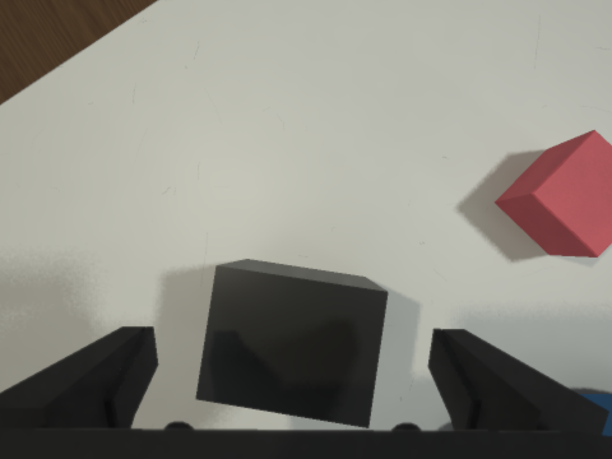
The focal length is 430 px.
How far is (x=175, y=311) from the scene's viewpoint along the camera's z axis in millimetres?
238

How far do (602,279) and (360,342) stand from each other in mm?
158

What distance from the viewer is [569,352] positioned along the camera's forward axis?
0.763 feet

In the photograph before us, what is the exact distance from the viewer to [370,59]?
9.46 inches

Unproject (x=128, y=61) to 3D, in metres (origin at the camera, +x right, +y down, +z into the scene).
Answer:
(-0.102, -0.096, 0.243)

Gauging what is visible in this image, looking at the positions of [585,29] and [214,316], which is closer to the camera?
[214,316]

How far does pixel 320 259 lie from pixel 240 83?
10.9cm

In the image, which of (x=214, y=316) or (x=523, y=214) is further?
(x=523, y=214)

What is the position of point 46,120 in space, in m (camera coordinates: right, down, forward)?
(-0.149, -0.062, 0.243)

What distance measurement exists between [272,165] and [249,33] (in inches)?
2.99

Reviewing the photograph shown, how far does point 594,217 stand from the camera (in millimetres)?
194

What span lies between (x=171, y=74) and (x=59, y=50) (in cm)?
109.3

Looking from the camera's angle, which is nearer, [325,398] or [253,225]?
[325,398]

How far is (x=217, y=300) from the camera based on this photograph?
0.16m

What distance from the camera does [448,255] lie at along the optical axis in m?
0.24

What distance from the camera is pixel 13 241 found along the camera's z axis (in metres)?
0.24

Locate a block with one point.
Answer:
(292, 341)

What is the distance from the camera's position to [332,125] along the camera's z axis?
239mm
